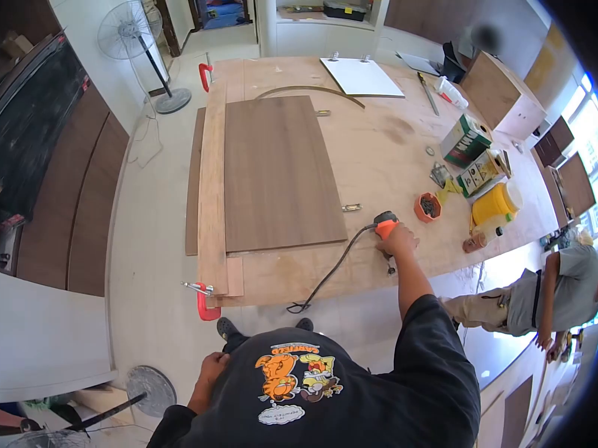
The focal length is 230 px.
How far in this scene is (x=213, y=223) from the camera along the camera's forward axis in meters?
0.632

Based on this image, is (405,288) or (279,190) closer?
(405,288)

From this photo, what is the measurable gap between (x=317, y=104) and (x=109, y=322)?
1936 mm

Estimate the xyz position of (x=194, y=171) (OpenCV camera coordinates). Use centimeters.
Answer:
(-33.8, -17.4, 68.7)

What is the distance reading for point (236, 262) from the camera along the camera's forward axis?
0.628 meters

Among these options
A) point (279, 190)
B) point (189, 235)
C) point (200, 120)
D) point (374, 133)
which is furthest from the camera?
point (374, 133)

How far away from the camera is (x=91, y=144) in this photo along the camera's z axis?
102.2 centimetres

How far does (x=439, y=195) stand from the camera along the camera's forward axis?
0.785 metres

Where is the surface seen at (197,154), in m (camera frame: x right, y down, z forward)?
(-0.343, -0.245, 0.713)

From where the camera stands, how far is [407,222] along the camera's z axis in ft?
2.413

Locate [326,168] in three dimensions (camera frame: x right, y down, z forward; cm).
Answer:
(9.3, -18.1, 74.5)

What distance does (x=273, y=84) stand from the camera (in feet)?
2.983

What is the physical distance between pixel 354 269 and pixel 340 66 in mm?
1060

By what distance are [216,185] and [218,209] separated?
0.081 m

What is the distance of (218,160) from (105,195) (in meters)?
1.207

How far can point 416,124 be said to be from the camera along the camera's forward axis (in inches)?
36.75

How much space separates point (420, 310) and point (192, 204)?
0.659m

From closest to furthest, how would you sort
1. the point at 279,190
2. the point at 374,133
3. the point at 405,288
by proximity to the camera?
the point at 405,288, the point at 279,190, the point at 374,133

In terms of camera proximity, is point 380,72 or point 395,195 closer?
point 395,195

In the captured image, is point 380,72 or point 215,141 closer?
point 215,141

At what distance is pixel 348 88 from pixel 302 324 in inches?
50.83

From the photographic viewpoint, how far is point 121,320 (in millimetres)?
1168

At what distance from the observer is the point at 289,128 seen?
0.790 m
